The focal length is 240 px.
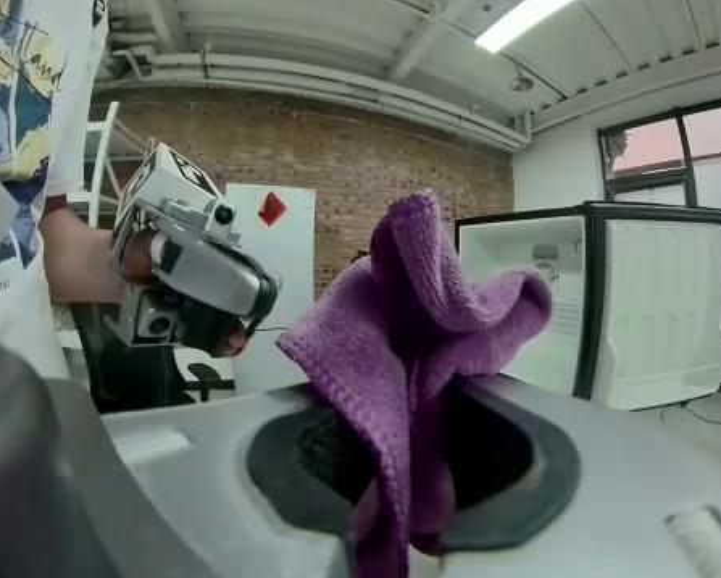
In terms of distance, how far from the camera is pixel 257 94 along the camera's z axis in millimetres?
1484

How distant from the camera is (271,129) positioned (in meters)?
1.58

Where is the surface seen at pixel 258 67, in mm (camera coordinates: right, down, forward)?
(-745, -1371, 1178)

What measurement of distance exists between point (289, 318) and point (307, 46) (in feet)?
6.17

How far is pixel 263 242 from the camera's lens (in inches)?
47.97

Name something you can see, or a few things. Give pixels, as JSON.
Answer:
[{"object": "cloth", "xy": [418, 314]}]

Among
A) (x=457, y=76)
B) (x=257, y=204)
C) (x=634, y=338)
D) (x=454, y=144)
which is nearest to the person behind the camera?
(x=634, y=338)

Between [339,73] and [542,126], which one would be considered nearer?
[339,73]

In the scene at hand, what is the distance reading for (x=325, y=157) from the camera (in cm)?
172.4

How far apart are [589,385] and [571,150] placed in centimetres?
247.2

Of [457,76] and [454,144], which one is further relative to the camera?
[454,144]

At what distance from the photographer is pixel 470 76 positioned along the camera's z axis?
1398 millimetres

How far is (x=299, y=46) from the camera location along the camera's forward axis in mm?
1273

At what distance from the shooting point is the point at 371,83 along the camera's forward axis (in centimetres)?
136.5

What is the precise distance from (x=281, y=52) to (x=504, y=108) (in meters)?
2.13

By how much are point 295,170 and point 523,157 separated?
2.38 meters

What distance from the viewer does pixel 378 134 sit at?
1.79m

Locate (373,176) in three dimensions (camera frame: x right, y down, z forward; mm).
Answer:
(81, -915, 1856)
